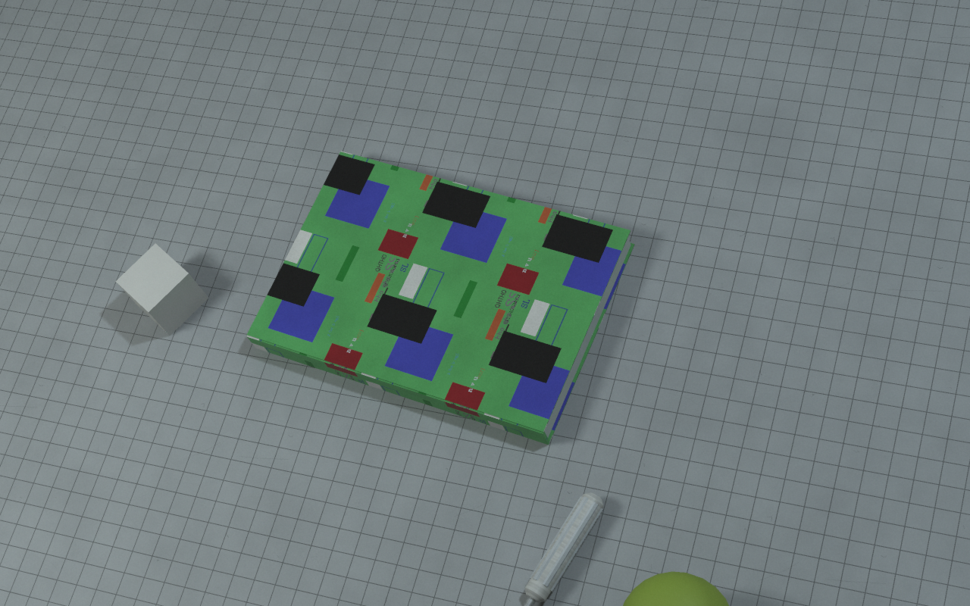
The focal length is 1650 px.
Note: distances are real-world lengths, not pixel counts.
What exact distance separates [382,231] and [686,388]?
23.7 centimetres

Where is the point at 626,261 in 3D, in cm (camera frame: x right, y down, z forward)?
(9.4, -2.7, 110.0)

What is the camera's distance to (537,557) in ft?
3.355

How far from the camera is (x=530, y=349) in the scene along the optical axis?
41.92 inches

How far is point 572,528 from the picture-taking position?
1.010 m

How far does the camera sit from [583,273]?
42.55 inches

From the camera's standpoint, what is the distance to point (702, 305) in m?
1.074

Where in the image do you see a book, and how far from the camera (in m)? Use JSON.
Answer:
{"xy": [444, 294], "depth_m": 1.097}

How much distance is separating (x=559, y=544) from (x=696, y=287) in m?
0.197

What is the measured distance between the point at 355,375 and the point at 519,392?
0.377ft

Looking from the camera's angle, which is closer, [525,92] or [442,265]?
[442,265]

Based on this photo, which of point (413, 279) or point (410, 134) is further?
point (410, 134)

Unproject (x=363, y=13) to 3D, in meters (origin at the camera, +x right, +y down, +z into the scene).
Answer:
(-0.092, -0.218, 1.244)

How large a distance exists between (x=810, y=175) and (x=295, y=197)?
36.2 centimetres

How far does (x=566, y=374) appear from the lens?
3.449 ft

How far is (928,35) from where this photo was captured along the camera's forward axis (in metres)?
1.127

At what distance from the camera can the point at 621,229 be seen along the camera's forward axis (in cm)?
108.9
